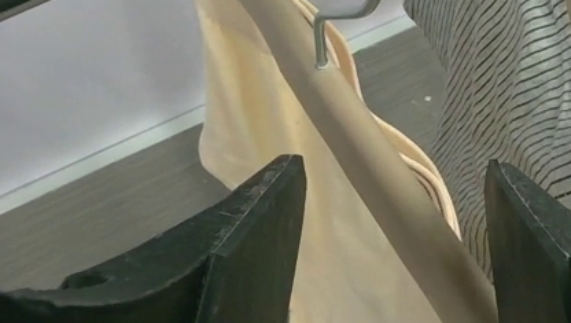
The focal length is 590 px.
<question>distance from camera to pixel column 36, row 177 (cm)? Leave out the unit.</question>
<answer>73.3</answer>
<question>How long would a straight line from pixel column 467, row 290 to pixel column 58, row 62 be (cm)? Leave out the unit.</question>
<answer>54.4</answer>
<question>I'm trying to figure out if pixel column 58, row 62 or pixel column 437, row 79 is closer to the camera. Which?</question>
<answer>pixel column 58, row 62</answer>
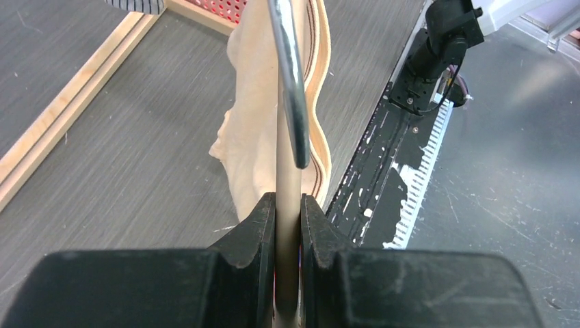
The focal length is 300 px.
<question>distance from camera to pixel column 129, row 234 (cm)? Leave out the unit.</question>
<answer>38.2</answer>
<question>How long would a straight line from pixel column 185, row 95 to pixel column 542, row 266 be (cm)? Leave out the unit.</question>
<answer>63.5</answer>
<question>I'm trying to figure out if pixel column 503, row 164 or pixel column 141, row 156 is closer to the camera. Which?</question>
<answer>pixel column 141, row 156</answer>
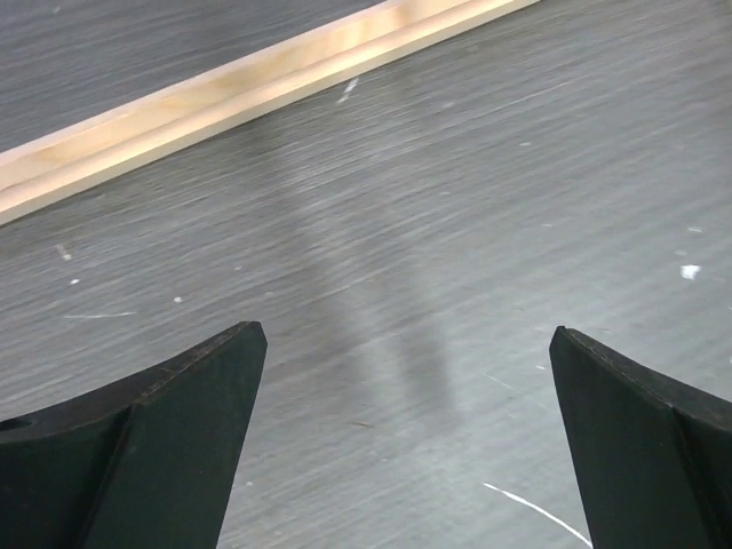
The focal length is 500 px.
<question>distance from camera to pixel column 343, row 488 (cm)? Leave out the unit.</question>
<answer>27.2</answer>
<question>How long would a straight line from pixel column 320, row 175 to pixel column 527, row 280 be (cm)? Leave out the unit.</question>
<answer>13.8</answer>
